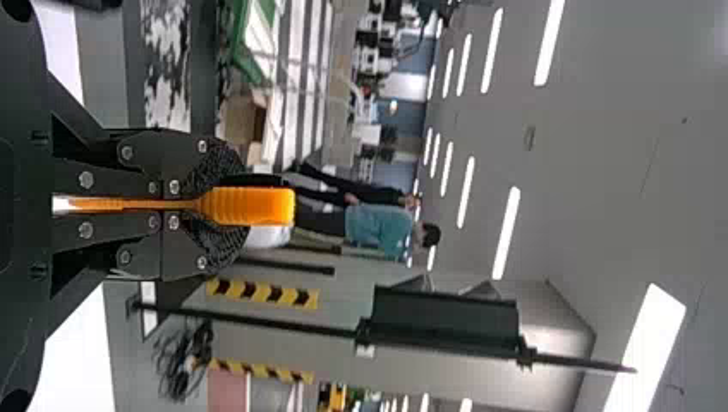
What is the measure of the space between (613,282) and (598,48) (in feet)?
6.209

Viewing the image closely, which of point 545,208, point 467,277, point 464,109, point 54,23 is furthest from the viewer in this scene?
point 464,109

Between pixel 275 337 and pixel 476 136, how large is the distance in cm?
532.3

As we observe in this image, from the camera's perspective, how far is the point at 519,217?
4.176m

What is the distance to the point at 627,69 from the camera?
2.572m

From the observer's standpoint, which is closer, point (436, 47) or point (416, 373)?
point (416, 373)

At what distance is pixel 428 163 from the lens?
12.095m

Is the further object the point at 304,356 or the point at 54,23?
the point at 304,356

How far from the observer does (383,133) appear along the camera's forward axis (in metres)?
13.163

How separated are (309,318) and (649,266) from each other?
2118 mm

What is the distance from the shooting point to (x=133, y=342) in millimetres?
1818

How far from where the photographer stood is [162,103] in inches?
73.16

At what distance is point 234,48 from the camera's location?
7.184ft

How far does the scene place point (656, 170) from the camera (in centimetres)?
216.3

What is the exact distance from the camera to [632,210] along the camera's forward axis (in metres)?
2.316

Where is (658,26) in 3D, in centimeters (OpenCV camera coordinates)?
(185.1, -112.1, 232.2)

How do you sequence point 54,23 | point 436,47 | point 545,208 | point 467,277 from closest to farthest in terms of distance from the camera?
point 54,23 → point 467,277 → point 545,208 → point 436,47

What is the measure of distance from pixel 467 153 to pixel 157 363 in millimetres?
6242

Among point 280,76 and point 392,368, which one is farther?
point 280,76

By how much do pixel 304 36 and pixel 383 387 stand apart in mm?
3913

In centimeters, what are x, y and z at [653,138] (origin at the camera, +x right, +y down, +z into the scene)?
(174.3, -40.0, 222.4)

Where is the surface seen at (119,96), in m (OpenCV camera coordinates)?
(-1.053, -0.463, 1.589)

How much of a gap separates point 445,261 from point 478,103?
3177mm
